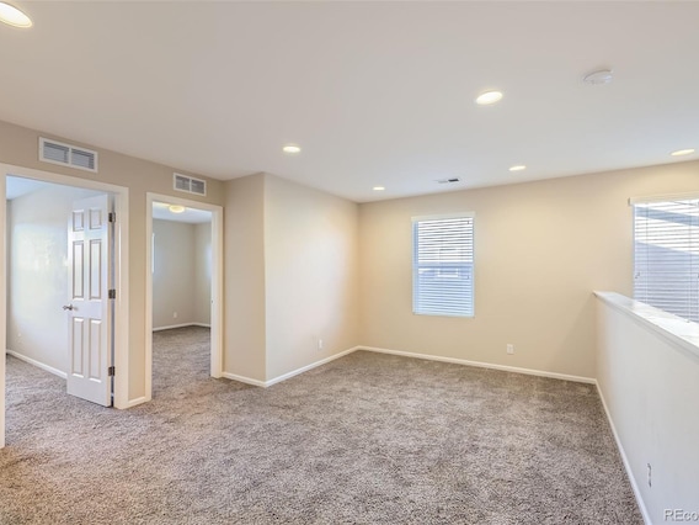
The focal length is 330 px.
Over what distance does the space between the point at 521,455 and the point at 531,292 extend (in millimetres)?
2446

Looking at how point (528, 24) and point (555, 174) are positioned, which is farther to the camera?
point (555, 174)

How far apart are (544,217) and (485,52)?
3.20 metres

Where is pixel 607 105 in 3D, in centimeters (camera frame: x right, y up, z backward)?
(181, 110, -233)

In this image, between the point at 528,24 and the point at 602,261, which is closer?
the point at 528,24

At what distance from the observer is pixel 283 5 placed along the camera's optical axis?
4.74 feet

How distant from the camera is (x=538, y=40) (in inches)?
65.6

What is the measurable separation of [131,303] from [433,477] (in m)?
3.21

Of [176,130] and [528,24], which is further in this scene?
[176,130]

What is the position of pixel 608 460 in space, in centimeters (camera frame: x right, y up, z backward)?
(187, -143, -240)

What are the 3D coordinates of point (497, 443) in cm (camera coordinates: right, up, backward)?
(119, -145, -268)

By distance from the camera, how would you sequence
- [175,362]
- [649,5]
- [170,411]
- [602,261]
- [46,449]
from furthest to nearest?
1. [175,362]
2. [602,261]
3. [170,411]
4. [46,449]
5. [649,5]

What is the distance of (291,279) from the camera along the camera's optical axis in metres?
4.37

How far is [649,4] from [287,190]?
3.57 m

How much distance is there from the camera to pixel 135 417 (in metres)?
3.14

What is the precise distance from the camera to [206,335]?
708 centimetres

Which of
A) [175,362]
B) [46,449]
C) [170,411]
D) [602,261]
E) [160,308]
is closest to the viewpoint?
[46,449]

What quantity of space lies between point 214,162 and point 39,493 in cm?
298

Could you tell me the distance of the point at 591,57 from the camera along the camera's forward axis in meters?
1.80

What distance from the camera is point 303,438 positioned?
2769 millimetres

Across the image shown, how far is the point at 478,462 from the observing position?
240cm

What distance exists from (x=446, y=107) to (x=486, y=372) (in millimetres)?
3510

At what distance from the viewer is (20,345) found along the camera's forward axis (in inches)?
199
